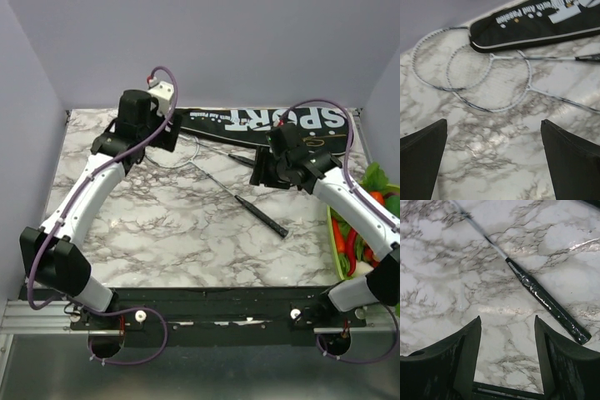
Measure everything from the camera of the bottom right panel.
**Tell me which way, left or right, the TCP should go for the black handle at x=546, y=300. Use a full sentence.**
To line up with the black handle at x=546, y=300, the gripper must shift right.

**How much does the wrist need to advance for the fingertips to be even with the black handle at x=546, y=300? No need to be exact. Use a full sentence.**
Depth-wise, along the approach, the black handle at x=546, y=300 lies in front of the fingers by 108 millimeters.

